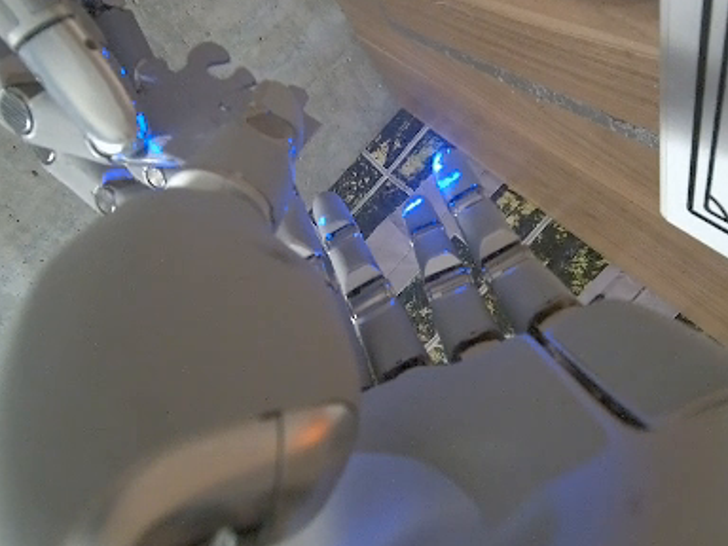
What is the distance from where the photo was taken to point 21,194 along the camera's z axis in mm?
786

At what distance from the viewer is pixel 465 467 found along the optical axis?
0.06 meters

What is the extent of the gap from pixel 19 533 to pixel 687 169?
0.23 m

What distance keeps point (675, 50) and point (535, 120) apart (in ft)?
1.09

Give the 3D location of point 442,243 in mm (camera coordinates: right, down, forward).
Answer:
(29, -10, 151)

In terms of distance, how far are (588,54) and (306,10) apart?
63.8 centimetres

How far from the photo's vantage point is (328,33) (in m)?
0.83

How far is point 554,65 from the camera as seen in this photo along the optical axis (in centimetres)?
35.0

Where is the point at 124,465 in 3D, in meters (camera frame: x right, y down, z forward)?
(-0.023, 0.017, 0.043)

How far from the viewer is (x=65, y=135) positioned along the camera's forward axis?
16.0cm

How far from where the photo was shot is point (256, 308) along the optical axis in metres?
0.06

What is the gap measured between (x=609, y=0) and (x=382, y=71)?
666 mm

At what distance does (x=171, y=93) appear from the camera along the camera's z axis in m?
0.19

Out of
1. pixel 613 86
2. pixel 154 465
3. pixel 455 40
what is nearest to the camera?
pixel 154 465

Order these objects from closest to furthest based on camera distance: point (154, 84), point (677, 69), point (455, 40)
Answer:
point (677, 69), point (154, 84), point (455, 40)

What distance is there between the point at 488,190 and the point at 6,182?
2.685ft

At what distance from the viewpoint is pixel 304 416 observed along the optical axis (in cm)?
5.0

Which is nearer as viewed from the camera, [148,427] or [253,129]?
[148,427]

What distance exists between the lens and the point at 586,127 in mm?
373

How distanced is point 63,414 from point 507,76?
477mm

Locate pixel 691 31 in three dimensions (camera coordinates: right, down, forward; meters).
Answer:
(0.108, -0.073, 0.128)

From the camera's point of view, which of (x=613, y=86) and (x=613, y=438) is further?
(x=613, y=86)

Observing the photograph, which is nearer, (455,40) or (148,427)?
(148,427)
